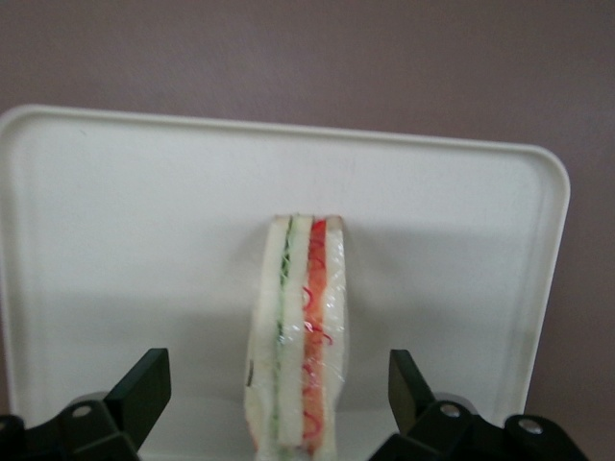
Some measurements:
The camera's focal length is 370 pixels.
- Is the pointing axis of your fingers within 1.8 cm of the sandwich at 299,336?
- yes
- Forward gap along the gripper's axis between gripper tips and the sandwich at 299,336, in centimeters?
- approximately 2.6 cm
